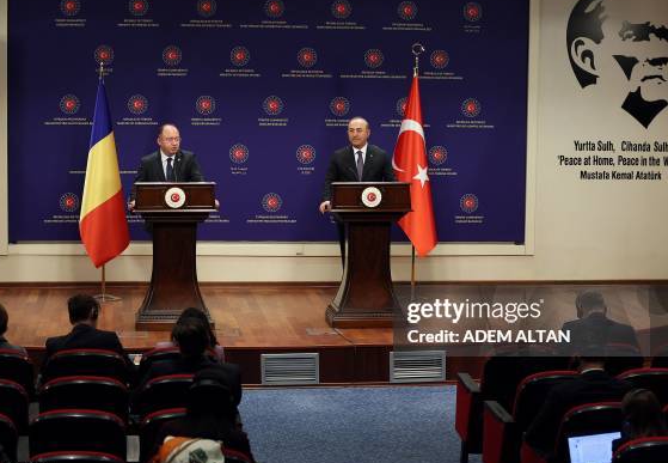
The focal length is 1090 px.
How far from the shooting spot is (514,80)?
11.0 m

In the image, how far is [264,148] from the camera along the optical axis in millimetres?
10757

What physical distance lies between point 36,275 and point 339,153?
3279 mm

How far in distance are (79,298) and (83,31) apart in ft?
17.6

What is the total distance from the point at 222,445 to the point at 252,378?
12.8ft

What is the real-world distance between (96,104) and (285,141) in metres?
1.91

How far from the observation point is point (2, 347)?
5383 mm

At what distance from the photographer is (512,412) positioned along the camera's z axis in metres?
5.89

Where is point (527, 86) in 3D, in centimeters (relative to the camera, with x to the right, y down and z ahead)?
(195, -146, 1106)

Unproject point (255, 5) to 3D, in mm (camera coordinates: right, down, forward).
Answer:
(-765, -2191, 10629)

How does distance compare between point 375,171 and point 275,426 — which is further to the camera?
point 375,171

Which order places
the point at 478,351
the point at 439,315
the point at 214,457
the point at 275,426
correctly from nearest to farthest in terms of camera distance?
the point at 214,457
the point at 275,426
the point at 478,351
the point at 439,315

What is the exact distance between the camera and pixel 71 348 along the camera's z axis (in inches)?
213

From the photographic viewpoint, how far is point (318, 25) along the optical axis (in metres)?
10.7

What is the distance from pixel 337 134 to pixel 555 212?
2.39 m

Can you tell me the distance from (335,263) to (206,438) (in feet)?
22.9

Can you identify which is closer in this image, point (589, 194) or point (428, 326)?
point (428, 326)

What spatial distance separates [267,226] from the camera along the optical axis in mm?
10801

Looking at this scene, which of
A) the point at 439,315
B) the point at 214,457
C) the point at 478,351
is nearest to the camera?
the point at 214,457

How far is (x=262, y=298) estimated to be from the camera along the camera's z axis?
1024 centimetres

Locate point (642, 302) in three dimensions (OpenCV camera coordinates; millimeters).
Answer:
(2989, 684, 10633)

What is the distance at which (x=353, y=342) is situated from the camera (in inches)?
316

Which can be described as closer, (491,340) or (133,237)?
(491,340)
